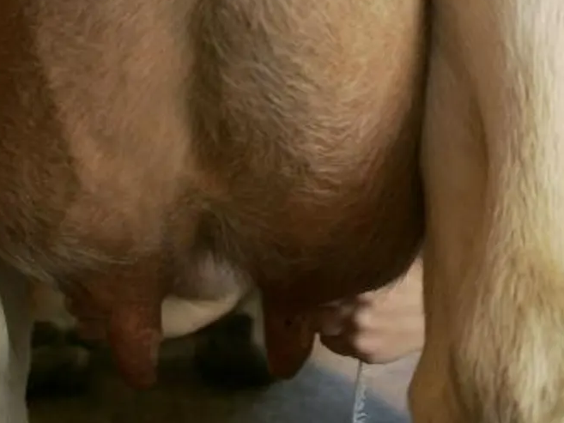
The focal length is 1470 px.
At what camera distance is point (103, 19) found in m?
0.88

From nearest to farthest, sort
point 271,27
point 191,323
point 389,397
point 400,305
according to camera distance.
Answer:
point 271,27
point 400,305
point 191,323
point 389,397

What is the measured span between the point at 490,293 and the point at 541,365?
0.05 m

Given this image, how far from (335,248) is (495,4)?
225mm

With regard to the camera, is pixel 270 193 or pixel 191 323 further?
pixel 191 323

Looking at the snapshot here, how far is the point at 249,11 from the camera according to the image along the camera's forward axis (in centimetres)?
87

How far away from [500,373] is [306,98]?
8.0 inches

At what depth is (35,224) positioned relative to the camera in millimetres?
959

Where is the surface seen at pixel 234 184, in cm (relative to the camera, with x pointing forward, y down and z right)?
(96, -2, -3)

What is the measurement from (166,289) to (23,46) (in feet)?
0.78

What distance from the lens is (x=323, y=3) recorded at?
87 cm

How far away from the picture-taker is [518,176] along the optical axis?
86 centimetres

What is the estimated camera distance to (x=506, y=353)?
867 mm

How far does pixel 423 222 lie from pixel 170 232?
0.17m

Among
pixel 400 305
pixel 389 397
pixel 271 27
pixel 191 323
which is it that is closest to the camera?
pixel 271 27

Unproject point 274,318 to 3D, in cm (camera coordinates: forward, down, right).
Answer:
(111, 8, -1)

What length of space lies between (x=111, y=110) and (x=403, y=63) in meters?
0.18

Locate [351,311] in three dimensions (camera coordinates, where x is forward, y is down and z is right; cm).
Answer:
(115, 8, 5)

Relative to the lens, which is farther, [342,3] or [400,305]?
[400,305]

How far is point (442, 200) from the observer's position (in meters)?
0.93

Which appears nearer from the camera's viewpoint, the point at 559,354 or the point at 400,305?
the point at 559,354

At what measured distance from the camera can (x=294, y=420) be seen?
6.57 ft

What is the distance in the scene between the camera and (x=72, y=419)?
6.58 feet
